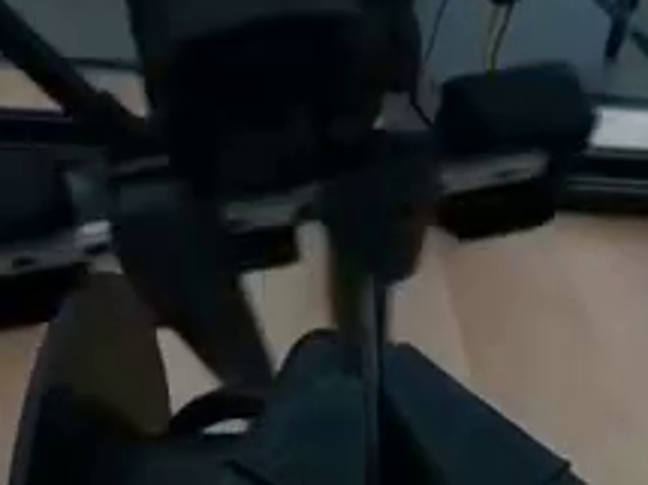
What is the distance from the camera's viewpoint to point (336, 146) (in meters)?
0.26

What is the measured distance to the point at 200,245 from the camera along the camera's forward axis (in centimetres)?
25.2

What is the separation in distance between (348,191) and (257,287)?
0.33 meters

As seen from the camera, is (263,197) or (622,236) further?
(622,236)

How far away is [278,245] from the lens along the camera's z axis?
0.934 ft

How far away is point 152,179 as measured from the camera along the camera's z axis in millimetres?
260

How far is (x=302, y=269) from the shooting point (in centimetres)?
60.4

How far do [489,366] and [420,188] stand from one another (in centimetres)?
30.8

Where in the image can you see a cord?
[372,317]

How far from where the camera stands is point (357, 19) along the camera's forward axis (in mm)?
233

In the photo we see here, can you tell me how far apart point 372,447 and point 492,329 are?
50.8 centimetres

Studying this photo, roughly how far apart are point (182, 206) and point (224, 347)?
3.8 centimetres

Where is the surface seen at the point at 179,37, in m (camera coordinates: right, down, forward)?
(-0.035, -0.049, 0.229)

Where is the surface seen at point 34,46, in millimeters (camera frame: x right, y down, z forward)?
(-189, -127, 624)

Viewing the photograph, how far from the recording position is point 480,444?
0.08 m

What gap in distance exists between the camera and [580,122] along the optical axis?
0.28m
